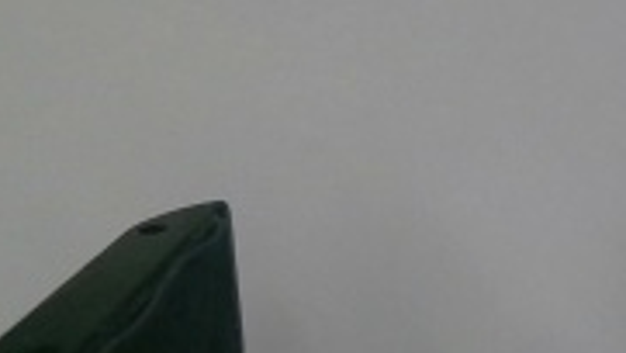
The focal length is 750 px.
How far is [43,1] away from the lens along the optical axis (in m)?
0.189

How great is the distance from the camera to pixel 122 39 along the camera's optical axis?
0.183 meters

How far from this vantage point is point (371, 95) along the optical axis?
0.177m

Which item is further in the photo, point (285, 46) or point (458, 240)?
point (285, 46)

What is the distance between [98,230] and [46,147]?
0.92 inches

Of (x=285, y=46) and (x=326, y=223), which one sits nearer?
(x=326, y=223)

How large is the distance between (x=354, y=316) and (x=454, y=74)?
2.91 inches

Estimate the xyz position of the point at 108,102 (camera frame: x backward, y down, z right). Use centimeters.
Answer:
(-17.0, -1.5, -4.1)

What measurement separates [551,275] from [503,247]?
11 mm

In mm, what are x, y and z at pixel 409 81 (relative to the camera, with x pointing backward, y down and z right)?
(-182, -23, 24)

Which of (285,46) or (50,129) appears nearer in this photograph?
(50,129)

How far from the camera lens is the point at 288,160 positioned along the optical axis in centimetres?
16.2

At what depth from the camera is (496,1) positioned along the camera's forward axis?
0.678ft

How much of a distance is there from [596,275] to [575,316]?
0.012 metres

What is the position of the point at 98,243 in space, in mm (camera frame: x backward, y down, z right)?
(-147, 12, -37)

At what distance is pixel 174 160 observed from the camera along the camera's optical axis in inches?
6.31

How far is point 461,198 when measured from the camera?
0.521 ft

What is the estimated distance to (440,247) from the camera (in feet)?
0.493

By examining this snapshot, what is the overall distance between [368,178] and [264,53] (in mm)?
43

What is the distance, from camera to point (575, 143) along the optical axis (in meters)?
0.172

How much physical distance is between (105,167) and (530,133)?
92mm
